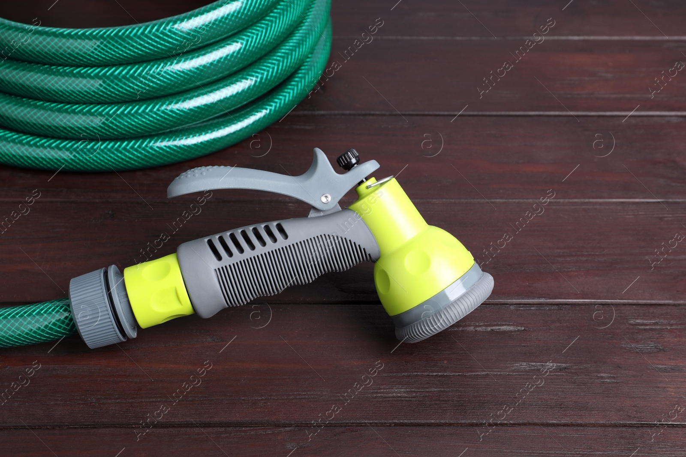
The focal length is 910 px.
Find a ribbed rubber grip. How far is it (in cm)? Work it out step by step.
Pixel: (287, 267)
Edges: (221, 286), (362, 246)
Size in pixels = √((362 - 221)² + (286 - 246)²) = 147 px
Real size ≈ 7.0 cm
Distance from the camera = focal length × real size / size in pixels = 910 × 7.0 / 147 = 43.3 cm
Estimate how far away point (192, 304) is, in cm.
42.9
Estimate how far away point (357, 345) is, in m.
0.46
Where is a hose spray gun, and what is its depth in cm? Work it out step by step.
Pixel: (292, 258)
Edges: (73, 279), (457, 241)
Size in pixels = √((457 - 73)² + (279 - 241)²) = 386 px
Real size ≈ 18.4 cm
Distance from the camera = focal length × real size / size in pixels = 910 × 18.4 / 386 = 43.4 cm
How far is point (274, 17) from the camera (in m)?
0.54
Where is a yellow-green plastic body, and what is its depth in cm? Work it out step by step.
Pixel: (408, 247)
Edges: (368, 180), (434, 294)
Size in pixels = √((434 - 368)² + (294 - 180)²) = 132 px
Real size ≈ 6.3 cm
Distance from the camera = focal length × real size / size in pixels = 910 × 6.3 / 132 = 43.4 cm
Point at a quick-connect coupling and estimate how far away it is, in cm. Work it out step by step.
Pixel: (101, 308)
Edges: (91, 271), (111, 344)
Size in pixels = √((111 - 91)² + (344 - 271)²) = 76 px
Real size ≈ 3.5 cm
Distance from the camera = focal length × real size / size in pixels = 910 × 3.5 / 76 = 41.9 cm
